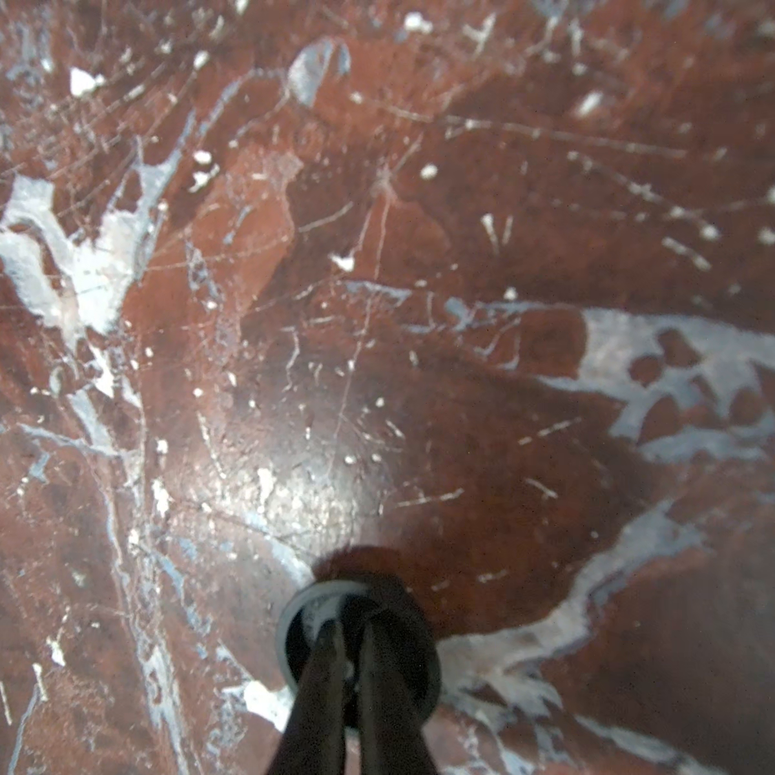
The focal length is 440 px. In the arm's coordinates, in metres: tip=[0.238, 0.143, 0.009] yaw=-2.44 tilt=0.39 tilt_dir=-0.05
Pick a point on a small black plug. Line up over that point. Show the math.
Small black plug: pixel (413, 647)
Where the gripper would land: (352, 635)
Gap right in the image ≈ 0.013 m
Gap up in the image ≈ 0.000 m
Image right, in the arm's axes = (cos(yaw), sin(yaw)) = (cos(-2.44), sin(-2.44)) = (-0.764, -0.645)
Image up, in the arm's axes = (-sin(yaw), cos(yaw)) = (0.645, -0.764)
Move = gap right · image right + gap up · image up = 0.013 · (-0.764, -0.645) + 0.000 · (0.645, -0.764) = (-0.010, -0.008) m
New position = tip + move = (0.238, 0.143) + (-0.010, -0.008) = (0.228, 0.135) m
Distance to move = √((-0.010)² + (-0.008)²) = 0.013 m
Lined up before moving (within 0.02 m)? 0.013 < 0.02, so yes
